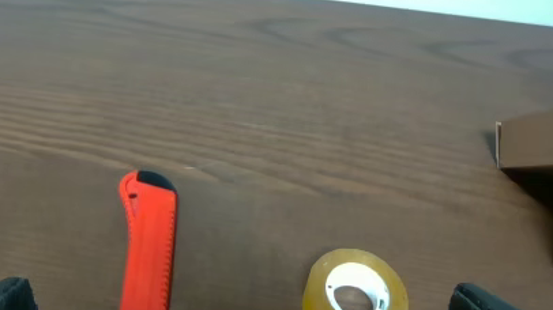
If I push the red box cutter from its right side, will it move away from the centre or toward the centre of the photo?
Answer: away from the centre
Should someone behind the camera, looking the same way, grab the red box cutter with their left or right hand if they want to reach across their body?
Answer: right
